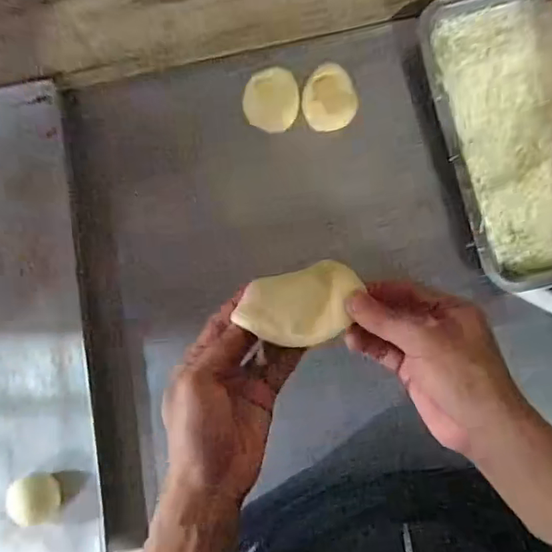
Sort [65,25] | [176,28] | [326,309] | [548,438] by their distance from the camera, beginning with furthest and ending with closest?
[176,28] → [65,25] → [326,309] → [548,438]

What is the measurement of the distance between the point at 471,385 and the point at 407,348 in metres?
0.045

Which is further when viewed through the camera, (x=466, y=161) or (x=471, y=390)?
(x=466, y=161)

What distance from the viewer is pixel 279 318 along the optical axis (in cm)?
38.2

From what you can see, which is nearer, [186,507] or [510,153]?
[186,507]

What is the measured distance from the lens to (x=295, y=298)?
14.97 inches

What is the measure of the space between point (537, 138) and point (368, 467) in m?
0.398

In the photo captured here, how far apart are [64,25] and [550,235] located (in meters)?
0.574

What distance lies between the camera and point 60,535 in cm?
58.0

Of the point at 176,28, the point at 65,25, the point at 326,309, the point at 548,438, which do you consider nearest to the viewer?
the point at 548,438

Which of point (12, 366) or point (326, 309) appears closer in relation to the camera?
point (326, 309)

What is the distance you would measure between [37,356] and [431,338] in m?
0.484

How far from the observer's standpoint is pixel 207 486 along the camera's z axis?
33.5 centimetres

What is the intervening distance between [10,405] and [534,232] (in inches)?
24.80

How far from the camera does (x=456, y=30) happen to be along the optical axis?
615mm

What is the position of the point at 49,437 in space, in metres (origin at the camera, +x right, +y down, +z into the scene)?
(-0.261, 0.186, 0.605)

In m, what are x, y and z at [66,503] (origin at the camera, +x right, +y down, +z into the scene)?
(-0.233, 0.253, 0.582)

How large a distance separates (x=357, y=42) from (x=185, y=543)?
62.5cm

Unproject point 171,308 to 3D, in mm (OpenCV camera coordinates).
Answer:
(-131, 41, 656)

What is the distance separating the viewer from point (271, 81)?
62.5cm

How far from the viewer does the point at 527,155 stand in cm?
58.4

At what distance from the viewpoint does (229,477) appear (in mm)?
345

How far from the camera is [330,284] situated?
1.230ft
